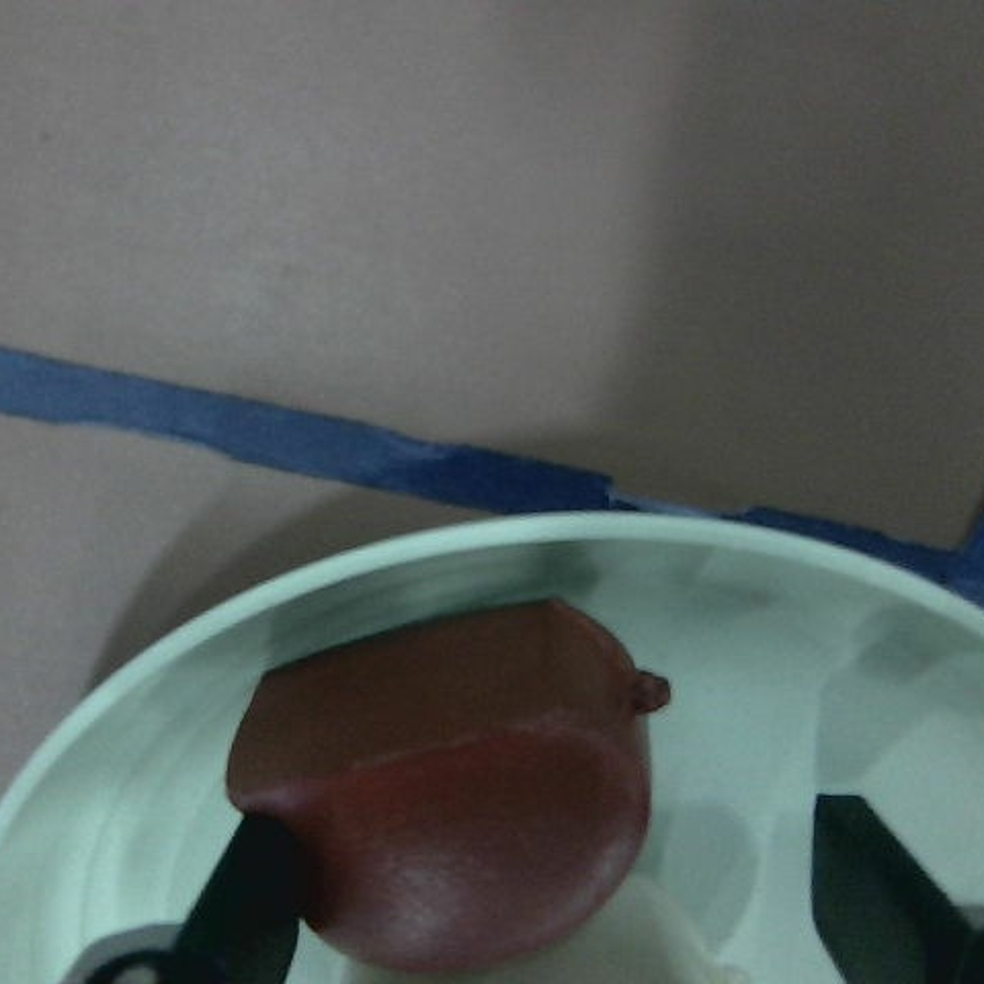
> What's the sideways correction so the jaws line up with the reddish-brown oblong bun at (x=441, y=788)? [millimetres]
left 17 mm
